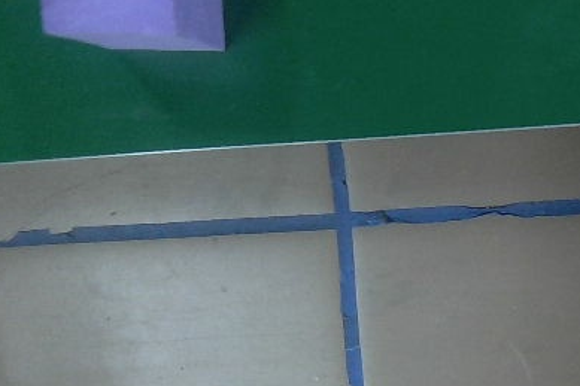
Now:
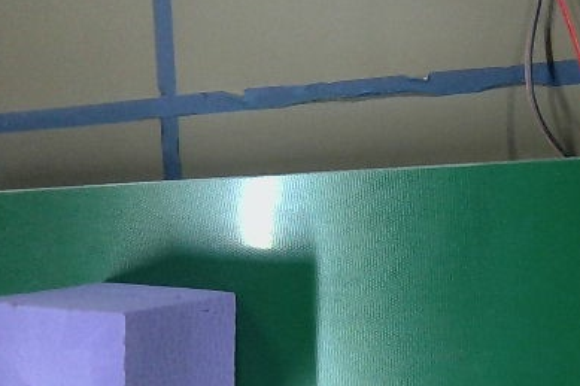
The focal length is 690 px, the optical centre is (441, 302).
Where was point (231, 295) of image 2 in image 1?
out of view
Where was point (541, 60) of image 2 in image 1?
out of view
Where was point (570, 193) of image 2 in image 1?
out of view
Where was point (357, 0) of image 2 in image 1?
out of view
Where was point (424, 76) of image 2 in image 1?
out of view
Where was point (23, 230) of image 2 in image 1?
out of view
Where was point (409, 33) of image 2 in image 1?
out of view
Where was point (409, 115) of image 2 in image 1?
out of view
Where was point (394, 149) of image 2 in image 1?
out of view
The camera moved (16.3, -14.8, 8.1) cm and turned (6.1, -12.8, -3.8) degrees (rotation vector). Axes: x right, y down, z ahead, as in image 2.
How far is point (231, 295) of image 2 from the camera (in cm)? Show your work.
Same point in image 1: out of view, so can't triangulate
Depth: about 25.7 cm
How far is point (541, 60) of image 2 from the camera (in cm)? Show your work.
Same point in image 1: out of view, so can't triangulate
Depth: about 28.3 cm
